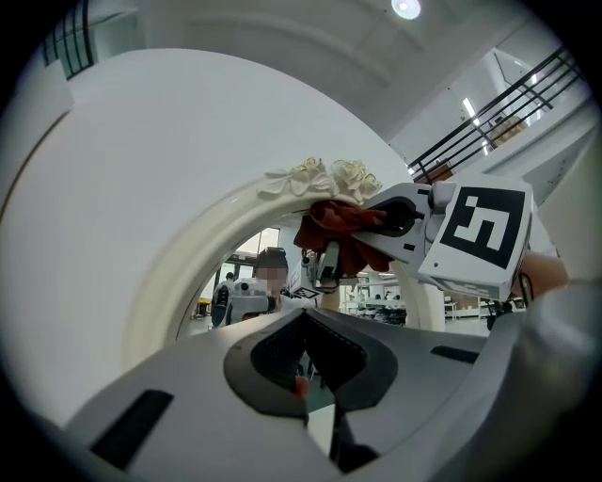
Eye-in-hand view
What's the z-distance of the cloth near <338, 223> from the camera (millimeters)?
Around 165 mm.

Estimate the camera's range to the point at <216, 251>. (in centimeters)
Its depth is about 12.1 cm.

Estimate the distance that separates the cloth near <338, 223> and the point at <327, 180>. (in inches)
Estimated: 2.8 in.

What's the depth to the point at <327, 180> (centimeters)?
I'd estimate 19.2 cm.

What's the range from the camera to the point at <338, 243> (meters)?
Somewhere near 0.224 m.

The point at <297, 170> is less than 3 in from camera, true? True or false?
false

